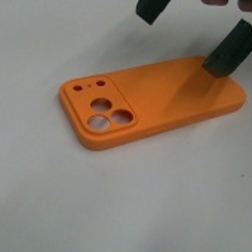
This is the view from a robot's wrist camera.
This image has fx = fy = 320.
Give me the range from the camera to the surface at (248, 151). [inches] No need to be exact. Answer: 10 in.
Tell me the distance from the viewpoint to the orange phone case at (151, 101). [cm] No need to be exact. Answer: 26 cm.
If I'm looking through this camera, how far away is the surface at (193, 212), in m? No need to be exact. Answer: 0.21 m.
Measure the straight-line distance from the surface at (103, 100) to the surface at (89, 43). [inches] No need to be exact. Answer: 4 in.
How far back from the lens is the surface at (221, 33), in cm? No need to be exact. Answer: 38 cm.
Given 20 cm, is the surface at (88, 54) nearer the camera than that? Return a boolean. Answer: False
